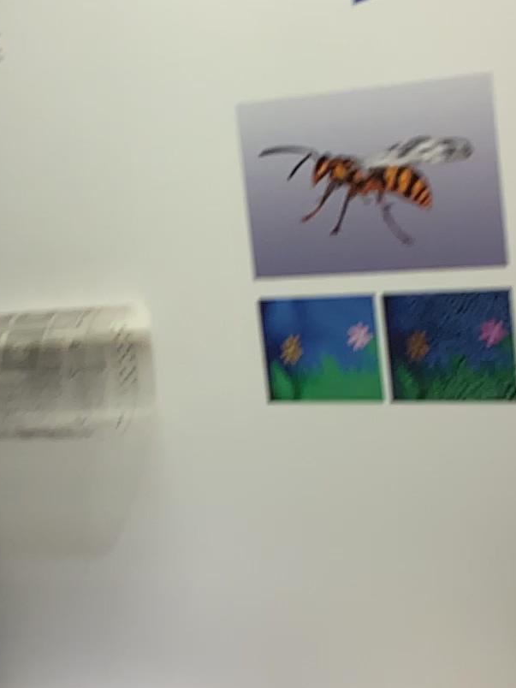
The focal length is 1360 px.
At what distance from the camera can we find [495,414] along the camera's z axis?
765 millimetres

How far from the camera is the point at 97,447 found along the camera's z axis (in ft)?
3.60

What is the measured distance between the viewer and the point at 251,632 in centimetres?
109

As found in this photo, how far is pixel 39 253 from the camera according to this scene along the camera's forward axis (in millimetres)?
1135

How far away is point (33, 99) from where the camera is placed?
1.10m

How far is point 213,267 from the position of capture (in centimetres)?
95

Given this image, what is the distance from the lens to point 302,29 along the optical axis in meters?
0.74

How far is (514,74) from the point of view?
624 mm

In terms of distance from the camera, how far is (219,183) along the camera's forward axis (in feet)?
2.94
